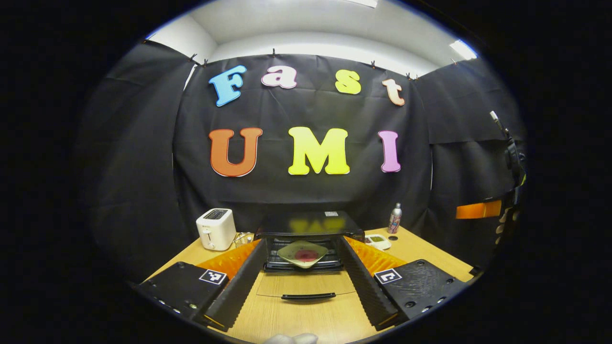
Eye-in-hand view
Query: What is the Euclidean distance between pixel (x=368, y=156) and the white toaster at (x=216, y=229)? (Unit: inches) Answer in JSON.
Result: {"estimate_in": 33.8}
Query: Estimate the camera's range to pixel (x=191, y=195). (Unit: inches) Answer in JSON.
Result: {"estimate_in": 27.0}
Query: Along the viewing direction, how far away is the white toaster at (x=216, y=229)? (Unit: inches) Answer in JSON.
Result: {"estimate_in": 18.3}
